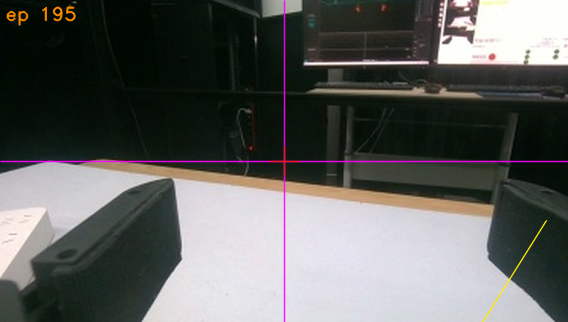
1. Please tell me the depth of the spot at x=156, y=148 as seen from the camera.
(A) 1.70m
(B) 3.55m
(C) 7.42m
(A) 1.70m
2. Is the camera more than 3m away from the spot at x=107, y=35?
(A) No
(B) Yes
(A) No
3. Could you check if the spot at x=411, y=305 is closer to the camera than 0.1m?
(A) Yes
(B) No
(B) No
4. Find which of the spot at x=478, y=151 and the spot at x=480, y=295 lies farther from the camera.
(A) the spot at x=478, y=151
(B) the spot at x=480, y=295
(A) the spot at x=478, y=151
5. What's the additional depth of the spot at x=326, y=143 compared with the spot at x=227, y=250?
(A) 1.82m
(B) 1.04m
(A) 1.82m
